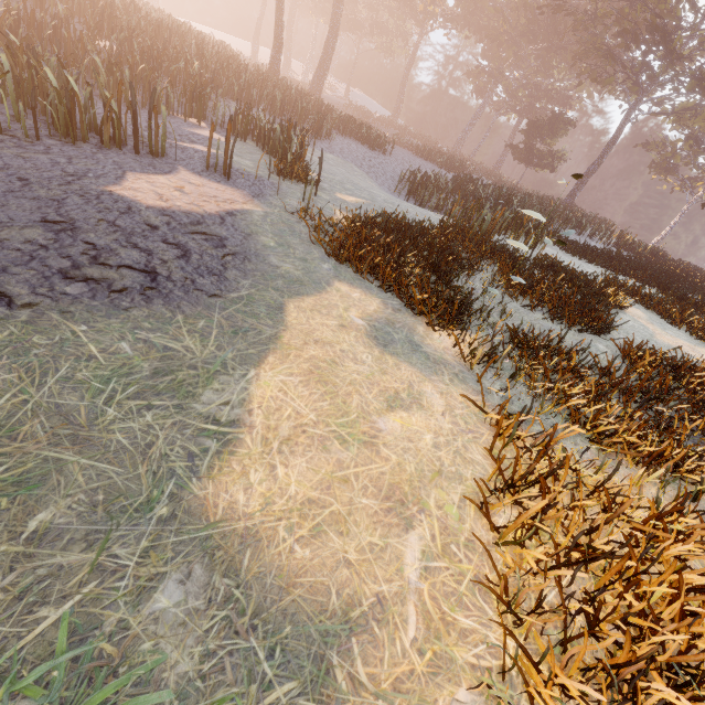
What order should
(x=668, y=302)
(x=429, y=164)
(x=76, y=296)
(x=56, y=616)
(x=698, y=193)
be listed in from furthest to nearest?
1. (x=698, y=193)
2. (x=429, y=164)
3. (x=668, y=302)
4. (x=76, y=296)
5. (x=56, y=616)

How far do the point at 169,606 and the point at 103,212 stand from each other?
16.1ft

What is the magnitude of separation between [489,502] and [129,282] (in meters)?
3.95

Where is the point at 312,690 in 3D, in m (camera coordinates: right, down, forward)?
(-0.18, 1.54, 1.61)

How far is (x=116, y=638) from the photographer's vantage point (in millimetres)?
1539

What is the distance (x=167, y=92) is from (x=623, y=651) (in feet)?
50.5

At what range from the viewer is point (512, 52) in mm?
44799

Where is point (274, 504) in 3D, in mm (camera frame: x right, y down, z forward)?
(-495, 967, 2240)

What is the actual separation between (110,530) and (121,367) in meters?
1.30

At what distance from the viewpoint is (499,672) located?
6.12 feet

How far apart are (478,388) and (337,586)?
115 inches

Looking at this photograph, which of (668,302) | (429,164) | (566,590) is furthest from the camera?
(429,164)

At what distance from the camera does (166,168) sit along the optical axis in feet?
23.0

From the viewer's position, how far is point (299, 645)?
1.72 m

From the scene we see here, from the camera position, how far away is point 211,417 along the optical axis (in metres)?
2.62

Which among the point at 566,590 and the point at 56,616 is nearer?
the point at 56,616

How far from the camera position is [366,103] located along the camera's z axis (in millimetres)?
70393

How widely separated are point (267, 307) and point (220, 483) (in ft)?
7.53

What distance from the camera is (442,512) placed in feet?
8.57

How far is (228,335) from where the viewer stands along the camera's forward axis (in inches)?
136

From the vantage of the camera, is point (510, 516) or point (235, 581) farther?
point (510, 516)

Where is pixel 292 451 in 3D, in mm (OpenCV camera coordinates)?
(-438, 734, 2607)

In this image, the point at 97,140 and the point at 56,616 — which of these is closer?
the point at 56,616
